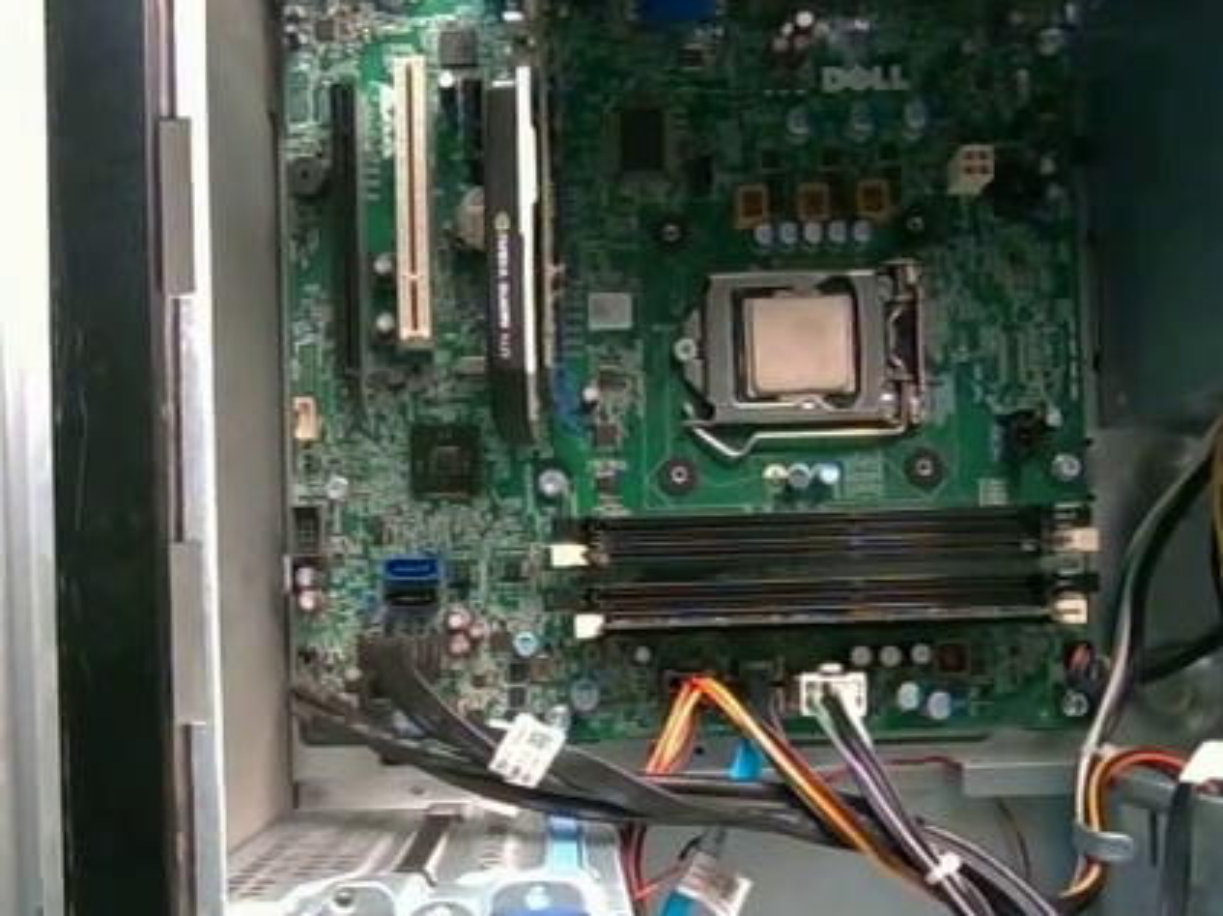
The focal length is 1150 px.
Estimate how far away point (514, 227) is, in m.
0.285
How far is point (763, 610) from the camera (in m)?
0.340
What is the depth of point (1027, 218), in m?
0.351
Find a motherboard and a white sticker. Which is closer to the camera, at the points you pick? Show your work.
Motherboard: at (688, 346), depth ≈ 35.1 cm
White sticker: at (1221, 760), depth ≈ 28.1 cm
Comparison: 28.1 < 35.1
Closer to the camera: white sticker
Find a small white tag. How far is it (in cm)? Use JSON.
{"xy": [526, 752], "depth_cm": 28.2}
